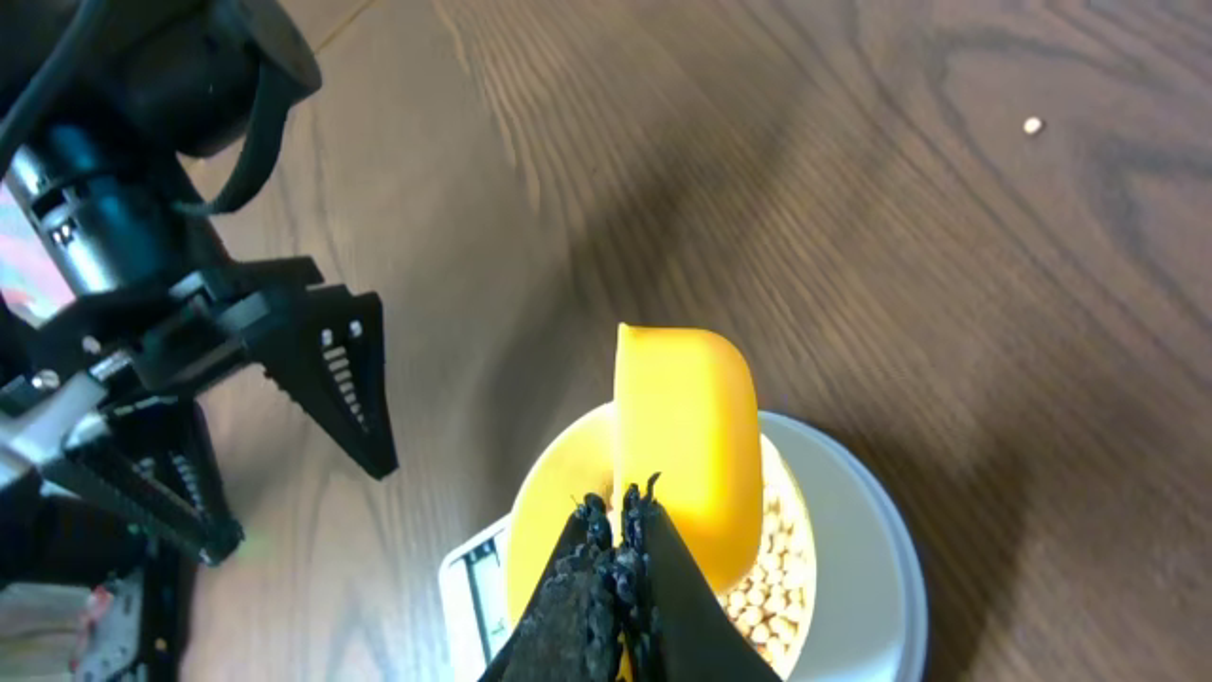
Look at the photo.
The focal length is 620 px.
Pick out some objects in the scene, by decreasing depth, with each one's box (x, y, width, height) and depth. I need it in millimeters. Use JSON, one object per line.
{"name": "white smartphone", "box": [437, 517, 74, 165], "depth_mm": 324}
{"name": "yellow bowl", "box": [506, 404, 310, 276], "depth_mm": 258}
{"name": "white plate", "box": [439, 411, 489, 271], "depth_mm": 211}

